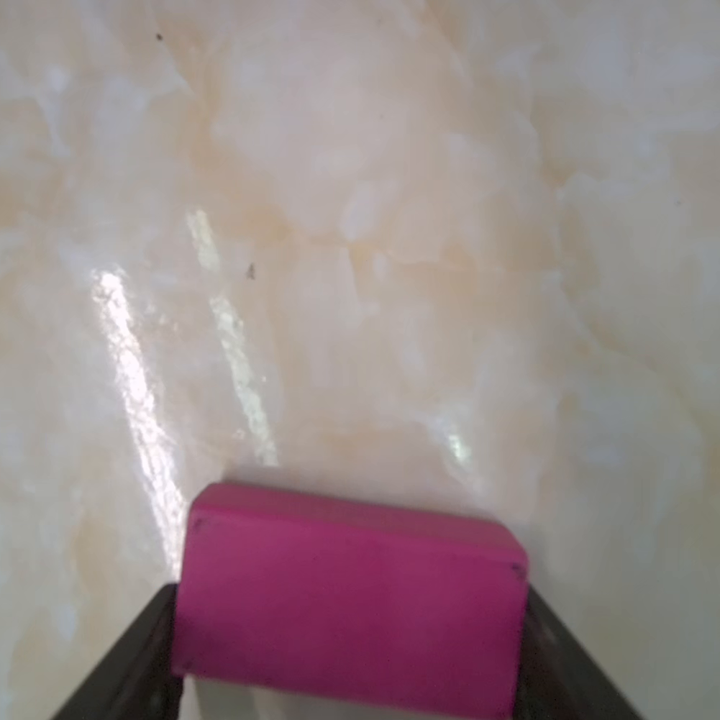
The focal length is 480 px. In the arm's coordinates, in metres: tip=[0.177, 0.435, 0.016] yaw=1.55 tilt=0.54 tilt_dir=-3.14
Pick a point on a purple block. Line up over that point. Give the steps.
Purple block: pixel (336, 599)
Spot straight below the gripper: (344, 616)
Error right in the picture: about -0.001 m
Error up in the picture: about 0.008 m
Picture right, in the arm's axes = (cos(yaw), sin(yaw)) = (cos(1.55), sin(1.55)) = (0.021, 1.000)
Picture up, in the arm's axes = (-sin(yaw), cos(yaw)) = (-1.000, 0.021)
Move = error right * picture right + error up * picture up = -0.001 * (0.021, 1.000) + 0.008 * (-1.000, 0.021) = (-0.008, -0.001) m
Goal = tip + move = (0.177, 0.435) + (-0.008, -0.001) = (0.169, 0.434) m
Distance to move = sqrt((-0.008)^2 + (-0.001)^2) = 0.008 m
Lined up before moving (within 0.02 m)? 0.008 < 0.02, so yes
